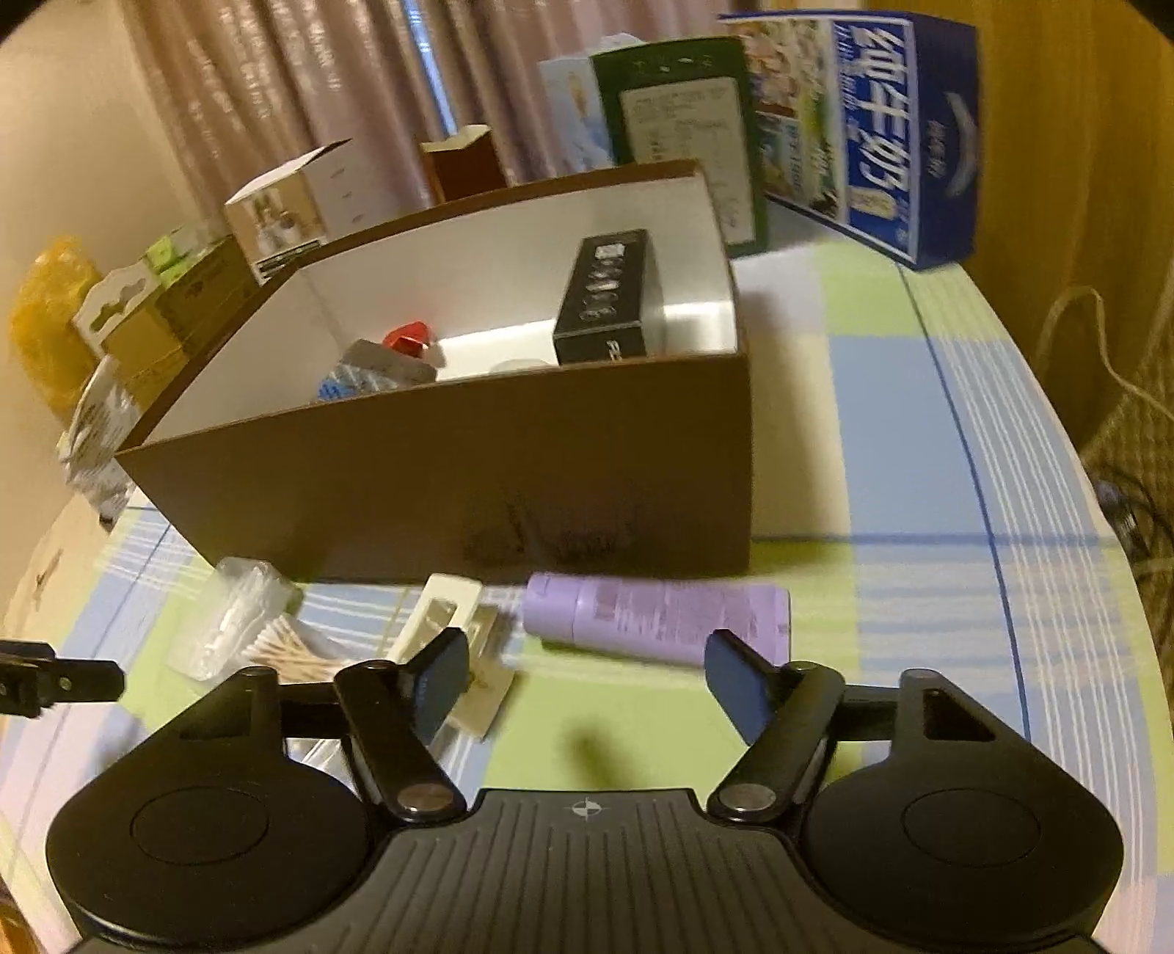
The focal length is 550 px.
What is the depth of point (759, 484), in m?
0.269
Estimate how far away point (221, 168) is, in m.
1.284
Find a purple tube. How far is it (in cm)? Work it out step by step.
Position in the image: (666, 621)
Edge pixels: (523, 615), (789, 627)
Span in the image = sqrt((789 - 523)^2 + (627 - 615)^2) = 266 px
Physical span: about 11.1 cm
Depth = focal length * physical span / span in the image = 550 * 11.1 / 266 = 23.0 cm
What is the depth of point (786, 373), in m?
0.320
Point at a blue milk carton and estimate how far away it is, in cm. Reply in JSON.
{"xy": [866, 104], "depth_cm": 31.1}
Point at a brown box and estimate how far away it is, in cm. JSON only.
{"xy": [621, 465], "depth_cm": 19.1}
